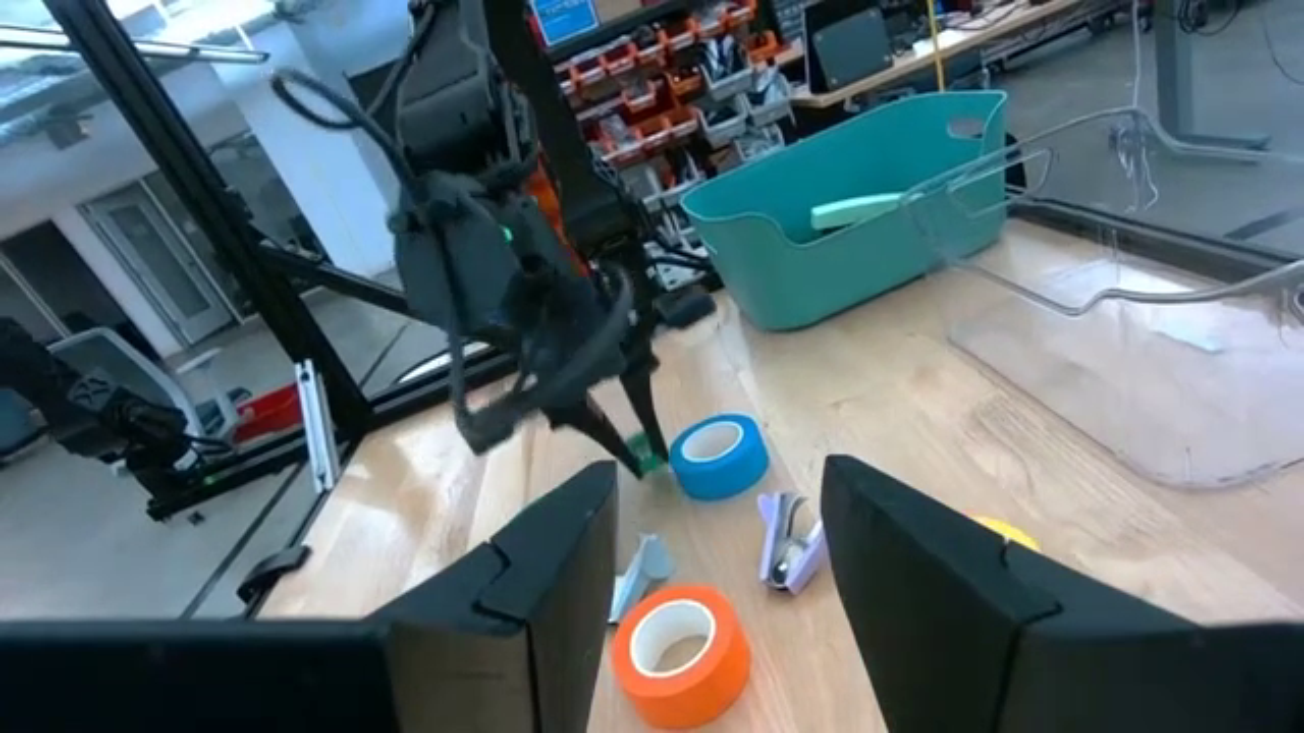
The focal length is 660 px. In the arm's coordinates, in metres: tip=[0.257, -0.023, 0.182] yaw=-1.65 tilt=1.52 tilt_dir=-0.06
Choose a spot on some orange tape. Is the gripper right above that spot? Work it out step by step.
Orange tape: pixel (681, 699)
Where the gripper would land: below the picture
Gap right in the picture: about -0.067 m
Gap up in the picture: about 0.108 m
Picture right, in the arm's axes = (cos(yaw), sin(yaw)) = (cos(-1.65), sin(-1.65)) = (-0.079, -0.997)
Picture up, in the arm's axes = (-sin(yaw), cos(yaw)) = (0.997, -0.079)
Move = gap right * picture right + gap up * picture up = -0.067 * (-0.079, -0.997) + 0.108 * (0.997, -0.079) = (0.113, 0.058) m
New position = tip + move = (0.257, -0.023) + (0.113, 0.058) = (0.370, 0.035) m
Length of the move = sqrt(0.113^2 + 0.058^2) = 0.127 m
Lined up (within 0.02 m)? 0.127 >= 0.02, so no
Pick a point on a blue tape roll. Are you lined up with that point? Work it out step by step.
Blue tape roll: pixel (718, 450)
Where the gripper would land: below the picture
Gap right in the picture: about -0.034 m
Gap up in the picture: about 0.299 m
Picture right, in the arm's axes = (cos(yaw), sin(yaw)) = (cos(-1.65), sin(-1.65)) = (-0.079, -0.997)
Picture up, in the arm's axes = (-sin(yaw), cos(yaw)) = (0.997, -0.079)
Move = gap right * picture right + gap up * picture up = -0.034 * (-0.079, -0.997) + 0.299 * (0.997, -0.079) = (0.301, 0.010) m
New position = tip + move = (0.257, -0.023) + (0.301, 0.010) = (0.558, -0.013) m
Length of the move = sqrt(0.301^2 + 0.010^2) = 0.301 m
Lined up (within 0.02 m)? 0.301 >= 0.02, so no
